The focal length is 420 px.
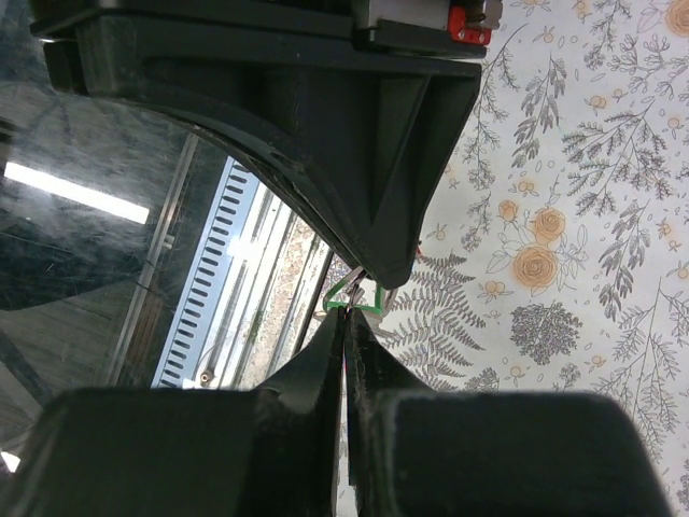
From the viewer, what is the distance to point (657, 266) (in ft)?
1.225

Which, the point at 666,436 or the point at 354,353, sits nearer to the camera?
the point at 354,353

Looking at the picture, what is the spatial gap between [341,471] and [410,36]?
9.3 centimetres

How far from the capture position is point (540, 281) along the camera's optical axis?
38.6cm

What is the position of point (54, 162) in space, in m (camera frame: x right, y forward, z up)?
(-0.316, 0.448, 0.109)

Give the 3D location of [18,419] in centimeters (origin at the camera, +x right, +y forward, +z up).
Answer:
(-35.8, 45.3, -17.0)

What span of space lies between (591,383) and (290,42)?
40.9 cm

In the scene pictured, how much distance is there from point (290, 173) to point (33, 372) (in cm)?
49.4

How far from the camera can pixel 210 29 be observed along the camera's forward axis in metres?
0.069

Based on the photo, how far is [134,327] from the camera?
0.436 m

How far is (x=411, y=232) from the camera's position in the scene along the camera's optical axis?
153mm

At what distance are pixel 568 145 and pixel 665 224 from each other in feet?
0.361

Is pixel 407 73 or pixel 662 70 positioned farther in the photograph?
pixel 662 70

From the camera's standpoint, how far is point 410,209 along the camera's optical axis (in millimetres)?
148

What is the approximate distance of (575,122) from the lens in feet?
1.257

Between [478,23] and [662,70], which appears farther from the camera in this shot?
[662,70]

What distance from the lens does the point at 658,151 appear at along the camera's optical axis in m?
0.374
